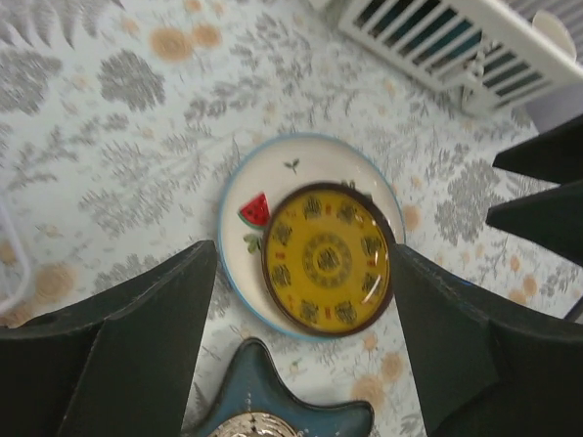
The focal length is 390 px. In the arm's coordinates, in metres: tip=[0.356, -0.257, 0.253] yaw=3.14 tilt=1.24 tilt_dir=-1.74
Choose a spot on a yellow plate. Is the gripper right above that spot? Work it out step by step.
Yellow plate: pixel (328, 258)
Where the gripper would land: (194, 298)
Error right in the picture ≈ 0.123 m
Error up in the picture ≈ 0.042 m
Picture right, in the arm's axes = (cos(yaw), sin(yaw)) = (cos(3.14), sin(3.14)) = (-1.000, 0.002)
Picture up, in the arm's axes = (-sin(yaw), cos(yaw)) = (-0.002, -1.000)
Move = error right * picture right + error up * picture up = 0.123 * (-1.000, 0.002) + 0.042 * (-0.002, -1.000) = (-0.123, -0.042) m
New position = tip + move = (0.356, -0.257) + (-0.123, -0.042) = (0.233, -0.299) m
Distance to move = sqrt((-0.123)^2 + (-0.042)^2) = 0.130 m
Lined up (within 0.02 m)? 0.130 >= 0.02, so no
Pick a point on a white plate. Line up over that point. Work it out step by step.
White plate: pixel (241, 251)
Where the gripper would land: (194, 298)
Error right in the picture ≈ 0.034 m
Error up in the picture ≈ 0.041 m
Picture right, in the arm's axes = (cos(yaw), sin(yaw)) = (cos(3.14), sin(3.14)) = (-1.000, 0.002)
Picture up, in the arm's axes = (-sin(yaw), cos(yaw)) = (-0.002, -1.000)
Move = error right * picture right + error up * picture up = 0.034 * (-1.000, 0.002) + 0.041 * (-0.002, -1.000) = (-0.034, -0.041) m
New position = tip + move = (0.356, -0.257) + (-0.034, -0.041) = (0.322, -0.298) m
Distance to move = sqrt((-0.034)^2 + (-0.041)^2) = 0.053 m
Lined up to begin with (within 0.02 m)? 0.053 >= 0.02, so no
